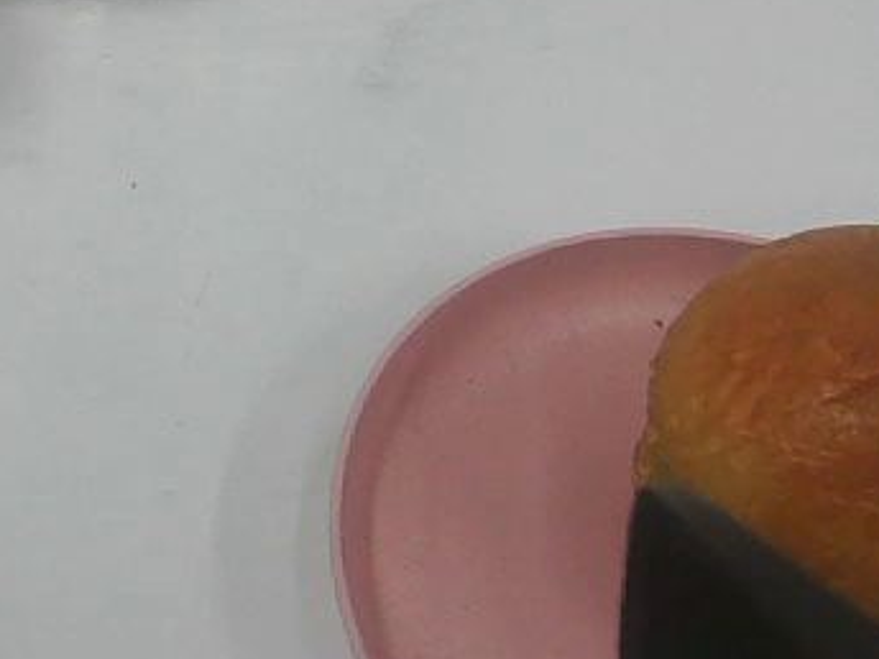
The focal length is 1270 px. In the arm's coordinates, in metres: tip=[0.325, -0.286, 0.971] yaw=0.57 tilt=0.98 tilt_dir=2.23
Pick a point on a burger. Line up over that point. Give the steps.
Burger: pixel (862, 420)
Where the gripper would land: below the picture
Gap right in the picture ~ 0.117 m
Gap up in the picture ~ 0.086 m
Picture right, in the arm's axes = (cos(yaw), sin(yaw)) = (cos(0.57), sin(0.57)) = (0.842, 0.540)
Picture up, in the arm's axes = (-sin(yaw), cos(yaw)) = (-0.540, 0.842)
Move = gap right * picture right + gap up * picture up = 0.117 * (0.842, 0.540) + 0.086 * (-0.540, 0.842) = (0.052, 0.136) m
New position = tip + move = (0.325, -0.286) + (0.052, 0.136) = (0.377, -0.150) m
Distance to move = sqrt(0.052**2 + 0.136**2) = 0.146 m
Lined up to begin with (within 0.02 m)? 0.146 >= 0.02, so no
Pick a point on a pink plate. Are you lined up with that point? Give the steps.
Pink plate: pixel (517, 522)
Where the gripper would land: below the picture
Gap right in the picture ~ 0.050 m
Gap up in the picture ~ 0.104 m
Picture right, in the arm's axes = (cos(yaw), sin(yaw)) = (cos(0.57), sin(0.57)) = (0.842, 0.540)
Picture up, in the arm's axes = (-sin(yaw), cos(yaw)) = (-0.540, 0.842)
Move = gap right * picture right + gap up * picture up = 0.050 * (0.842, 0.540) + 0.104 * (-0.540, 0.842) = (-0.014, 0.115) m
New position = tip + move = (0.325, -0.286) + (-0.014, 0.115) = (0.311, -0.171) m
Distance to move = sqrt((-0.014)**2 + 0.115**2) = 0.116 m
Lined up (within 0.02 m)? 0.116 >= 0.02, so no
